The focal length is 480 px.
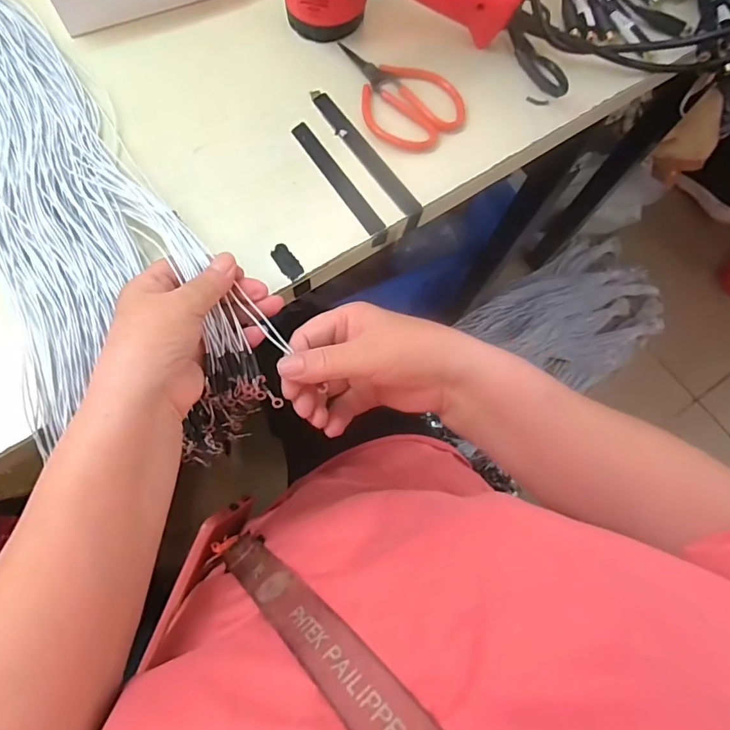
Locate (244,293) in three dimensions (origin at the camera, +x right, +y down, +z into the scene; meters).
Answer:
(-0.081, -0.049, 0.310)

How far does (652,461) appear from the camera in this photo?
0.985 feet

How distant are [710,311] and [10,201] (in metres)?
1.42

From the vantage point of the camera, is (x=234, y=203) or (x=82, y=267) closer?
(x=82, y=267)

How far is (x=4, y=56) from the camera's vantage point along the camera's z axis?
36.1cm

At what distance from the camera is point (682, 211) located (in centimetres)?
125.3

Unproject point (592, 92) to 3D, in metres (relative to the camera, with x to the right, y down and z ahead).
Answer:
(0.187, -0.231, 0.413)

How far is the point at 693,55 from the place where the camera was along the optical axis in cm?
42.6

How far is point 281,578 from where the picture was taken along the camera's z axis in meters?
0.27

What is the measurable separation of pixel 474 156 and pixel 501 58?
11.0cm

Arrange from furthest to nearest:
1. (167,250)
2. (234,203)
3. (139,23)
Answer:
1. (139,23)
2. (234,203)
3. (167,250)

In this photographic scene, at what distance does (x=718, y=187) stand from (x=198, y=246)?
1311mm

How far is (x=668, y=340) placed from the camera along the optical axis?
133.6cm

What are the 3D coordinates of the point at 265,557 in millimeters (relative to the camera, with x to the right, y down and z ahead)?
(-61, 112, 292)

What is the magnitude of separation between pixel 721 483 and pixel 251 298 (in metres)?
0.30

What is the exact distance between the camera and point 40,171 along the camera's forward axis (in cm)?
33.9

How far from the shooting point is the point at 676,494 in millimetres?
292

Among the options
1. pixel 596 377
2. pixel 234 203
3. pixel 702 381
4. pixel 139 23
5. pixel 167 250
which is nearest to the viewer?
pixel 167 250

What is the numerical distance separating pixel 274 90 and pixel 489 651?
414 millimetres

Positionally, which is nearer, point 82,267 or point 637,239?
point 82,267

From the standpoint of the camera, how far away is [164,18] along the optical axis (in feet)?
1.33

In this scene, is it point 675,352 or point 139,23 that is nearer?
point 139,23

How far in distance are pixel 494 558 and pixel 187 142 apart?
36.7cm
